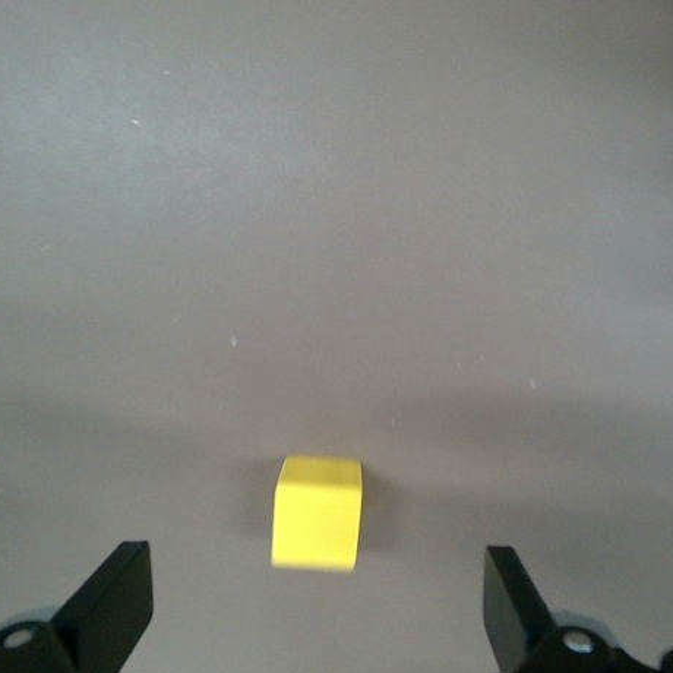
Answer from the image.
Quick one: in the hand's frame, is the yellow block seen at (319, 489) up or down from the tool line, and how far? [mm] The TCP, moving up or down in gripper coordinates to center on the yellow block seen at (319, 489), needs to go 35 millimetres down.
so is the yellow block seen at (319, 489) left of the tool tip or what Yes.
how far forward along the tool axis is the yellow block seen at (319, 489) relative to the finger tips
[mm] Counting only the direction the gripper points, the yellow block seen at (319, 489) is ahead of the jaw tips by 152 millimetres.
